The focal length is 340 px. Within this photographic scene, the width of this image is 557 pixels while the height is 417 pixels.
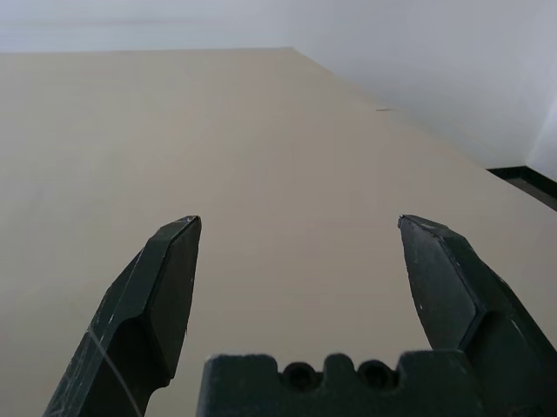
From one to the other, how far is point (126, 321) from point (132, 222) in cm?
17.3

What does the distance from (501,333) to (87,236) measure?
22.5 cm

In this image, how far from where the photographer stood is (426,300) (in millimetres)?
99

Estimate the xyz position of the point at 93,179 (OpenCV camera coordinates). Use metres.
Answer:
(-0.149, -0.023, 0.282)

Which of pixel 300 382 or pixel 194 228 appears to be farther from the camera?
pixel 194 228

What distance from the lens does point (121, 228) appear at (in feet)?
0.747

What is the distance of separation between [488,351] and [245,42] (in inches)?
32.67

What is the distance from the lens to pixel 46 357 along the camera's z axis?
5.95 inches

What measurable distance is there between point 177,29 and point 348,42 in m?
0.419

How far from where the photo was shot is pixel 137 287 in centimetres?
8.0

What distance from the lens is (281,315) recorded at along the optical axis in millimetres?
175

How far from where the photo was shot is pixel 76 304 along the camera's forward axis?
0.576 feet

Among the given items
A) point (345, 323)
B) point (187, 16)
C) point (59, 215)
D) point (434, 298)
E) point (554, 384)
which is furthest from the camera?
point (187, 16)

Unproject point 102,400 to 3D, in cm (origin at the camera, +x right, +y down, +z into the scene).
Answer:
(-3.3, 3.7, 6.4)

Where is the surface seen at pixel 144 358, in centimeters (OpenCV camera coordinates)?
(-3.0, 3.6, 8.0)

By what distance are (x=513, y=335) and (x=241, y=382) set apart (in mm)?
58

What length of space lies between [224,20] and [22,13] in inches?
15.33

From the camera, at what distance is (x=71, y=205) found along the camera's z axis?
25.1 cm

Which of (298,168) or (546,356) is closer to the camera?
(546,356)

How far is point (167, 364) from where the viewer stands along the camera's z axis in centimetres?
8.4

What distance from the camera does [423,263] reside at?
103 millimetres

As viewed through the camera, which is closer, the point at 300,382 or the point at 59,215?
the point at 300,382

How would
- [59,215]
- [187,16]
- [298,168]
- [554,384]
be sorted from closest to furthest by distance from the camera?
[554,384]
[59,215]
[298,168]
[187,16]
